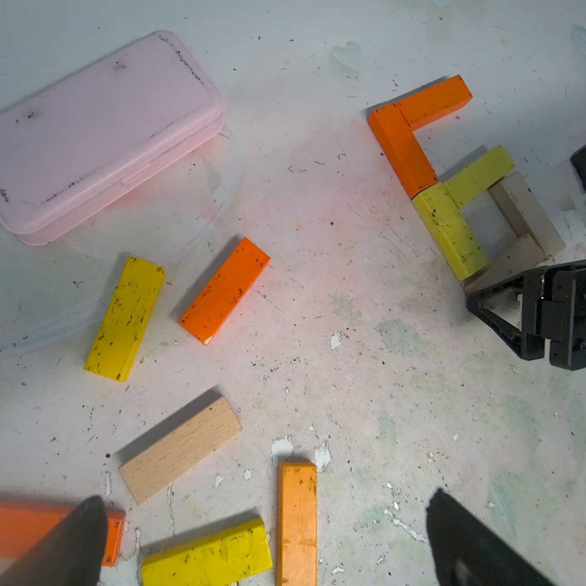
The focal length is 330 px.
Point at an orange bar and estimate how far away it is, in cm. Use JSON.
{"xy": [395, 137], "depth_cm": 32.2}
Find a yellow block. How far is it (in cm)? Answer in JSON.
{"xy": [112, 357], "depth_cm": 24.5}
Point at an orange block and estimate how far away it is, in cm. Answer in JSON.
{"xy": [226, 289], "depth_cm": 26.8}
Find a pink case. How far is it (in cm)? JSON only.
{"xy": [109, 125], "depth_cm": 25.7}
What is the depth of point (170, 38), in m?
0.279
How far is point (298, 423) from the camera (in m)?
0.273
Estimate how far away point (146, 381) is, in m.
0.259
